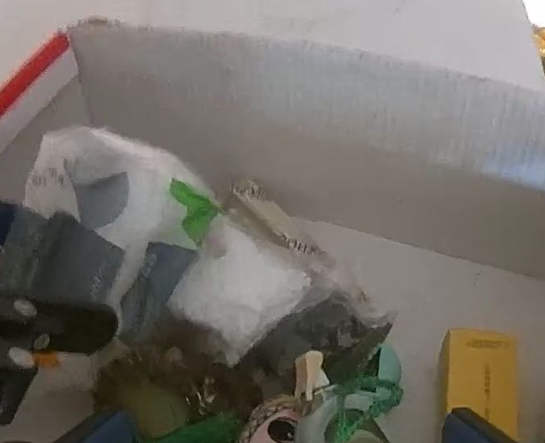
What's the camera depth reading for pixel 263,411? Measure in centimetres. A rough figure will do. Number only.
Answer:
23
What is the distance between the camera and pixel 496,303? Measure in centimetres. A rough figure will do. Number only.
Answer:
29
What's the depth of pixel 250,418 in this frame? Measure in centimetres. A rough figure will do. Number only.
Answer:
23
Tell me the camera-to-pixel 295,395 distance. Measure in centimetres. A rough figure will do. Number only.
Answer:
23
